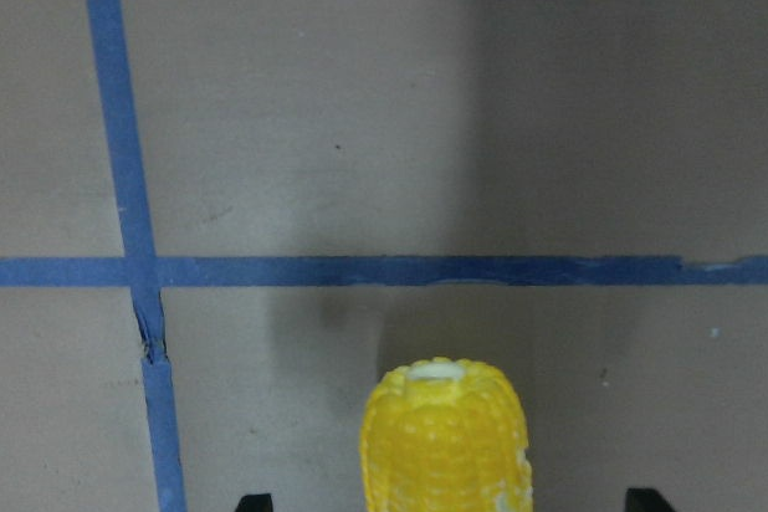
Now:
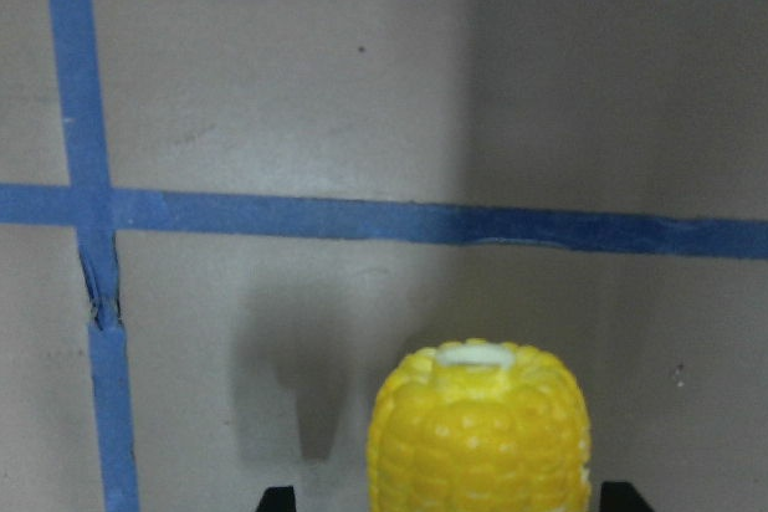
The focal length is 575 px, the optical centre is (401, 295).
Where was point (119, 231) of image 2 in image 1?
[164, 288]
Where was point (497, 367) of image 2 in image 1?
[451, 379]
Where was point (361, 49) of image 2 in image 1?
[337, 147]
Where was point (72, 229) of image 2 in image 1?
[127, 288]
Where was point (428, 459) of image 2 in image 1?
[400, 449]
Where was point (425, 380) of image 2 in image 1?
[399, 392]
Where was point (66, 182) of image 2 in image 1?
[122, 254]
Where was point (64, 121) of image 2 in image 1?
[118, 210]
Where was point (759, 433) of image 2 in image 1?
[673, 419]
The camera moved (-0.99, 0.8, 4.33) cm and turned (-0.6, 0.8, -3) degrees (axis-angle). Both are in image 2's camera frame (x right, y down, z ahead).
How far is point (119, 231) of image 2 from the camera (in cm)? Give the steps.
Same point in image 1: (164, 288)
Lens distortion: small
Without the rotation = (164, 288) rotated by (0.6, -0.8, 3) degrees = (155, 269)
Parallax in y = 269 − 231 = 38 px
Pixels from centre = 269 − 295 = -26 px
Depth = (focal length × move down − pixels from centre × move ahead) / parallax = (575 × 0.8 − (-26) × 4.33) / 38 = (460 − (-112.58)) / 38 = 572.58 / 38 = 15.1 cm
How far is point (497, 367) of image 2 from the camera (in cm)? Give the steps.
Same point in image 1: (451, 379)
Lens distortion: small
Without the rotation = (451, 379) rotated by (0.6, -0.8, 3) degrees = (439, 375)
Parallax in x = 439 − 497 = -58 px
Pixels from centre = 439 − 401 = 38 px
Depth = (focal length × move right − pixels from centre × move ahead) / parallax = (575 × (-0.99) − 38 × 4.33) / (-58) = (-569.25 − 164.54) / (-58) = -733.79 / (-58) = 12.7 cm
